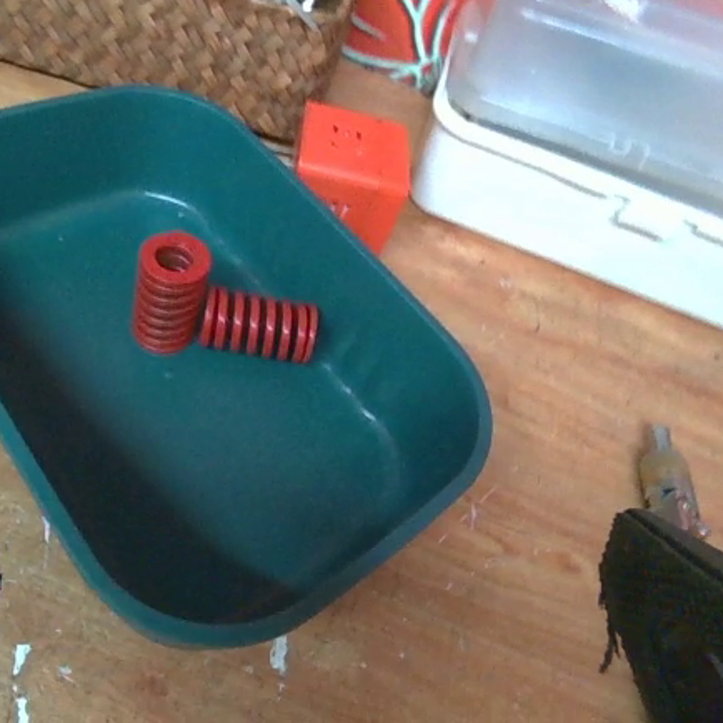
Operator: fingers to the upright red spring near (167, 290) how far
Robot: 7.3 in
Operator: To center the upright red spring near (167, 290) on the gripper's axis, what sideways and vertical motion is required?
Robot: 2.2 in to the left and 1.5 in down
